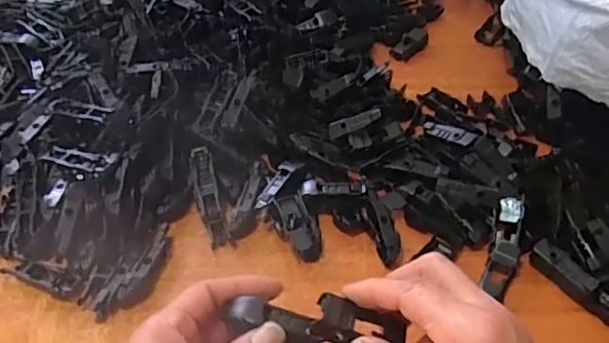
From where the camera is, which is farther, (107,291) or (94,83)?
(94,83)

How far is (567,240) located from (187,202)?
32.0 cm

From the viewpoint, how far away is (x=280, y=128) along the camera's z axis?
20.64 inches

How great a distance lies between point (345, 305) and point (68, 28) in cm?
50.9

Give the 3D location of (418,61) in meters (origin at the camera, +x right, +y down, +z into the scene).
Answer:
(0.136, -0.132, 0.670)

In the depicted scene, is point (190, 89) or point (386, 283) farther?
point (190, 89)

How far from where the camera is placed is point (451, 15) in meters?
0.733

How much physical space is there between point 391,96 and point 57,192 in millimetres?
338

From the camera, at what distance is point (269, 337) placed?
318 mm

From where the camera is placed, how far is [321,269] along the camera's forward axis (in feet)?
1.511

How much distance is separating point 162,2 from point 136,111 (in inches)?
7.68

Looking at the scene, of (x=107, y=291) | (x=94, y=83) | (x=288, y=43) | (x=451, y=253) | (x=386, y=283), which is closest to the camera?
(x=386, y=283)

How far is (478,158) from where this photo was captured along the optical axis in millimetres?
493

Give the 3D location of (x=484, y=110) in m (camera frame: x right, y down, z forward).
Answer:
(0.192, -0.065, 0.597)

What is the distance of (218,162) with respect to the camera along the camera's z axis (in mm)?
508

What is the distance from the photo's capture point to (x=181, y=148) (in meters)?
0.507

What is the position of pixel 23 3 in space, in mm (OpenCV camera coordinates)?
(-352, -210, 699)

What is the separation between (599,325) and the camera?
16.66 inches

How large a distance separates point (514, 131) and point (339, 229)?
22.4 centimetres

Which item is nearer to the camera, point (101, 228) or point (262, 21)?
point (101, 228)

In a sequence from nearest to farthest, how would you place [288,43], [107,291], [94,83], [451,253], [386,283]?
[386,283] < [107,291] < [451,253] < [94,83] < [288,43]

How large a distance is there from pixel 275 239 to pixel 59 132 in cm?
23.4

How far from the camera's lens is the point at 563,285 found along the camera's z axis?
1.458 ft
